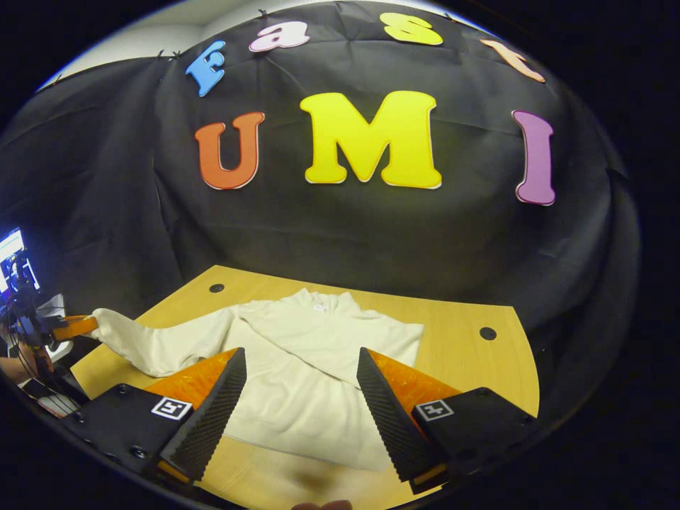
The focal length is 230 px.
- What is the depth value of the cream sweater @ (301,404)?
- Measured from the camera, the cream sweater @ (301,404) is 30 centimeters away.
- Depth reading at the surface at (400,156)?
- In this image, the depth of the surface at (400,156) is roughly 50 centimeters.
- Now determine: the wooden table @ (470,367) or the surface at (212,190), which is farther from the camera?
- Measured from the camera, the farther of the wooden table @ (470,367) and the surface at (212,190) is the surface at (212,190).
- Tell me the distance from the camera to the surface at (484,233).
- Looking through the camera, the surface at (484,233) is about 52 centimeters away.
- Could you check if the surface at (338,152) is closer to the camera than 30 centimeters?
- No.
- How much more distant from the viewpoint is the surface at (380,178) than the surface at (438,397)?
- Measured from the camera, the surface at (380,178) sits behind the surface at (438,397) by 46 centimeters.
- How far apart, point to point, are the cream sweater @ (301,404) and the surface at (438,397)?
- The distance separating the cream sweater @ (301,404) and the surface at (438,397) is roughly 33 centimeters.
